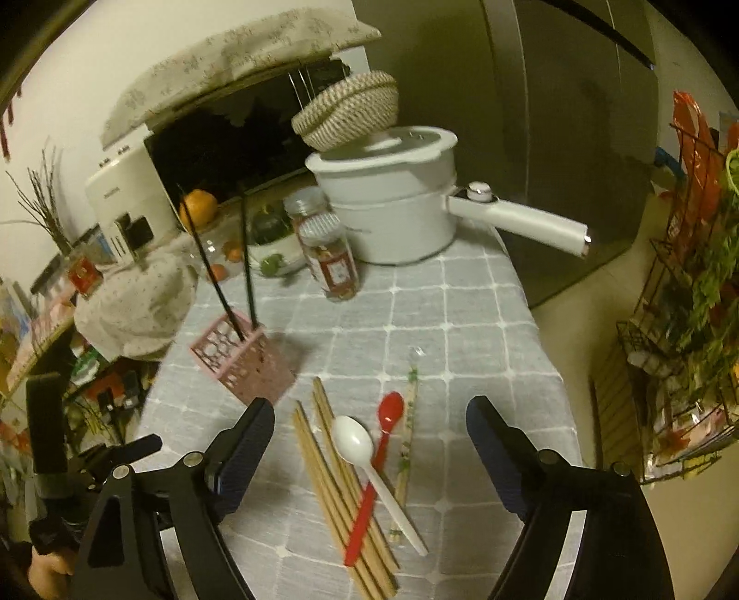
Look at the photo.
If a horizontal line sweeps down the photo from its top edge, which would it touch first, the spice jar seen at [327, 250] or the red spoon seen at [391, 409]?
the spice jar

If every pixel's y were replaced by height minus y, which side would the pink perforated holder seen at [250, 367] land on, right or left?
left

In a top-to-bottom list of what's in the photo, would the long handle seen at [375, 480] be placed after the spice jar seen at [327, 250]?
yes

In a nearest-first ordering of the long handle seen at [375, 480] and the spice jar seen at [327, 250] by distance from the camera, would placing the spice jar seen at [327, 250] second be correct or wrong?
correct

